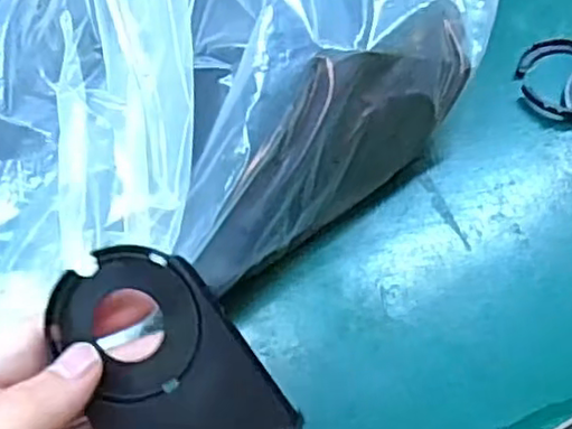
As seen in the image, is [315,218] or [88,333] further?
[315,218]

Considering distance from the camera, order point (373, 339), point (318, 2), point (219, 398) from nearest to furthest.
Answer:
1. point (219, 398)
2. point (318, 2)
3. point (373, 339)

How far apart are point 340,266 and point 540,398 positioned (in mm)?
105

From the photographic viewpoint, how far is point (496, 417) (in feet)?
0.977

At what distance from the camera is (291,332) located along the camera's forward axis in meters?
0.321

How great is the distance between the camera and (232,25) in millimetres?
323

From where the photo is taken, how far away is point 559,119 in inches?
14.18

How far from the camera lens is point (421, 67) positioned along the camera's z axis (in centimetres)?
30.9

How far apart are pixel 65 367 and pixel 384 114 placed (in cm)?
16.6

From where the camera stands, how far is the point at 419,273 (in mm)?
331

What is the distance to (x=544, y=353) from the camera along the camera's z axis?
1.013ft

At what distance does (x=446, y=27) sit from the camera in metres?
0.313

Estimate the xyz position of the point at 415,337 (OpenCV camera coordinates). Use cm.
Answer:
(5.8, 5.5, 31.7)

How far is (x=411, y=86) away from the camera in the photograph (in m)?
0.308

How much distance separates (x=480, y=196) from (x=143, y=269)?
0.593 ft

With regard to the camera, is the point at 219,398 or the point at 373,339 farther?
the point at 373,339

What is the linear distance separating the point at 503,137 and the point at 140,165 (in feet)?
0.601

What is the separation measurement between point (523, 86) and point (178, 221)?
19.6cm

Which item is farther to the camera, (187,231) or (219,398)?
(187,231)

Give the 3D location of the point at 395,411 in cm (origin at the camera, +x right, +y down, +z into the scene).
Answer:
(4.7, 8.4, 30.1)

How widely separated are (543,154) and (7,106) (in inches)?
9.83

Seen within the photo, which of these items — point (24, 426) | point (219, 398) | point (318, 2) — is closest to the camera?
point (24, 426)

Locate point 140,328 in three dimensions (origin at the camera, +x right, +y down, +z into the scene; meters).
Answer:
(-0.050, 0.039, 0.247)
